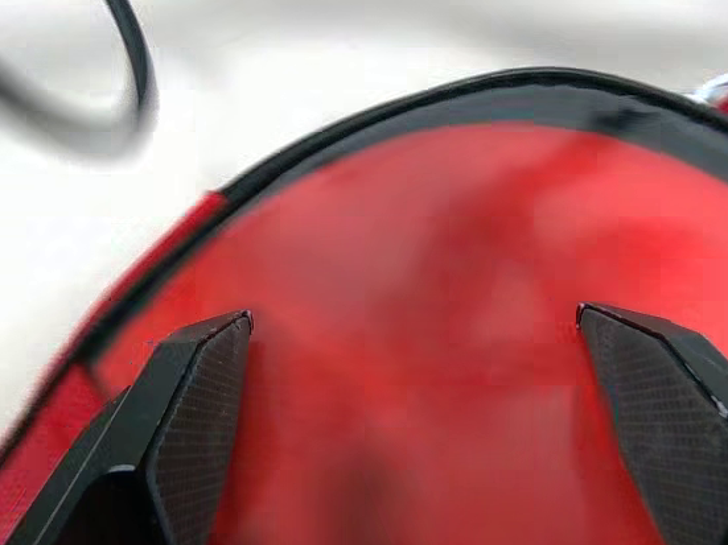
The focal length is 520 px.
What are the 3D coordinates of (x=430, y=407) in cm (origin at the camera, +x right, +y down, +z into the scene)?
(1.2, 2.5, 9.7)

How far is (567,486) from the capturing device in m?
0.086

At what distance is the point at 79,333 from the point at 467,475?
0.265 feet

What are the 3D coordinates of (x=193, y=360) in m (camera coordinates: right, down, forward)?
(-0.024, 0.013, 0.073)

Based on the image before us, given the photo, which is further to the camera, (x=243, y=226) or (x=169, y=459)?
(x=243, y=226)

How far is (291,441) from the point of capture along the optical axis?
0.308 feet

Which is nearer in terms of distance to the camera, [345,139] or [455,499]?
[455,499]

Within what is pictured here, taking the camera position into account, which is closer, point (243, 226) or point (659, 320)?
point (659, 320)

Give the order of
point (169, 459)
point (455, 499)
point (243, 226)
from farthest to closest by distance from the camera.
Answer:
1. point (243, 226)
2. point (455, 499)
3. point (169, 459)

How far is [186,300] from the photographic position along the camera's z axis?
10.9cm

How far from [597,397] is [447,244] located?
0.043 meters

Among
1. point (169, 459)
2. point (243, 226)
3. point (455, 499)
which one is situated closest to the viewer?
point (169, 459)

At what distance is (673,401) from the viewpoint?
73mm

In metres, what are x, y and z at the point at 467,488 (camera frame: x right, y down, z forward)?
(0.017, 0.036, 0.086)

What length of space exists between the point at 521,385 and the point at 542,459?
0.046 feet

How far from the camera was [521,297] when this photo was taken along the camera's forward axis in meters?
0.108

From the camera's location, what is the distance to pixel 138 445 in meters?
0.060

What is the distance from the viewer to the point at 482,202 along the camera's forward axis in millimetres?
121

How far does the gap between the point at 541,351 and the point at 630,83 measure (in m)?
0.084

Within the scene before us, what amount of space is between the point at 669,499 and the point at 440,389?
3.9cm

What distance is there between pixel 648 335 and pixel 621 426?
18 mm

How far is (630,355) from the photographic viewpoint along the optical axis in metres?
0.084

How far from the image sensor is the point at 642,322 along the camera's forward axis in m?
0.084
